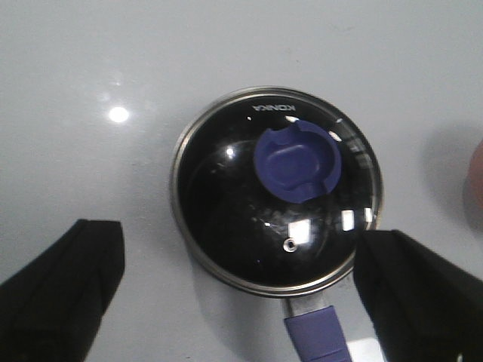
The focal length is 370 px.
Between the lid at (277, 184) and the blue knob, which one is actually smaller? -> blue knob
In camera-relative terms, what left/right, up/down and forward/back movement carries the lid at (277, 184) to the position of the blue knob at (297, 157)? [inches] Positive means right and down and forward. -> [+0.6, -0.7, +0.4]
